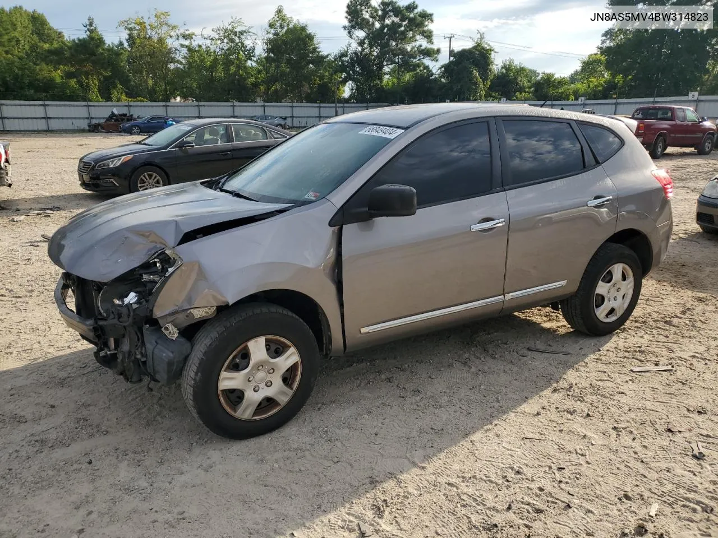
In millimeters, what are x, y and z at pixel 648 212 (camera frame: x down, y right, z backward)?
(-458, 2354, -4613)

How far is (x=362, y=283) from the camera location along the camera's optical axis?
3418mm

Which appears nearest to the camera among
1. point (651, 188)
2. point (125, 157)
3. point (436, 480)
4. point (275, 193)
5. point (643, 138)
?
point (436, 480)

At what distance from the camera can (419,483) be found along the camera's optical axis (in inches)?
115

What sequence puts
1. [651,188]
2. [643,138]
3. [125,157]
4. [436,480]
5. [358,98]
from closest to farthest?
[436,480], [651,188], [125,157], [643,138], [358,98]

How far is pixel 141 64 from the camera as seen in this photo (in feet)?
194

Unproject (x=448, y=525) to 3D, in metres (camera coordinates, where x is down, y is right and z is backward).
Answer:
(1.19, 0.41, -2.63)

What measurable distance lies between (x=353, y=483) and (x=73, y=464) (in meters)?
1.53

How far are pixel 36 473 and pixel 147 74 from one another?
64.4 meters

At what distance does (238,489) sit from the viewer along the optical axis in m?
2.88

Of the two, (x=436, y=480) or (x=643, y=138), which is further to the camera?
(x=643, y=138)

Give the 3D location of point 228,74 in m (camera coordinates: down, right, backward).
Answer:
(-20.36, -13.66, -59.47)

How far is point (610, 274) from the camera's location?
4.57m

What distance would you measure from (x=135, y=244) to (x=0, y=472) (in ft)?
4.56

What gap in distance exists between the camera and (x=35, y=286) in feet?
19.4

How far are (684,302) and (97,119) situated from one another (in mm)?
45660

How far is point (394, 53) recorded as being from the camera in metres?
62.9

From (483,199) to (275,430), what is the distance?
2015mm

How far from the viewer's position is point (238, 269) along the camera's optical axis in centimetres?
304

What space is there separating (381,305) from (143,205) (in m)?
1.67

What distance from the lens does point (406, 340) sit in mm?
4684

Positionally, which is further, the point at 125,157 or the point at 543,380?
the point at 125,157

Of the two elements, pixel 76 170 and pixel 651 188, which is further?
pixel 76 170
